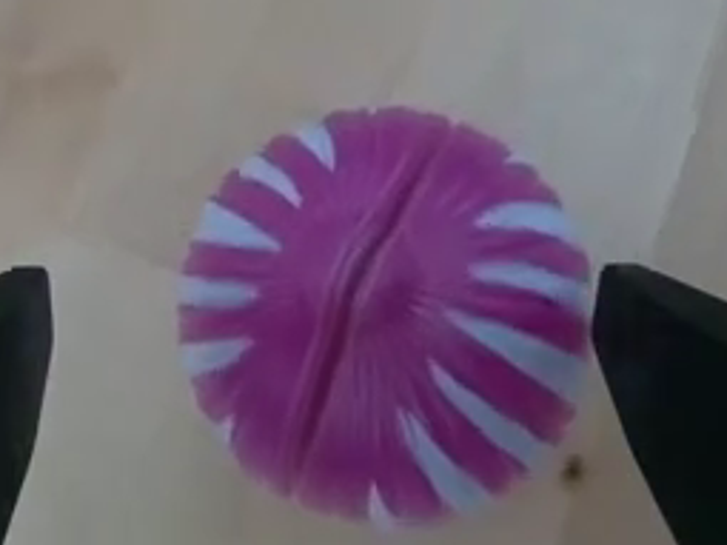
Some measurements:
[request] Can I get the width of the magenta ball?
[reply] 2.0in
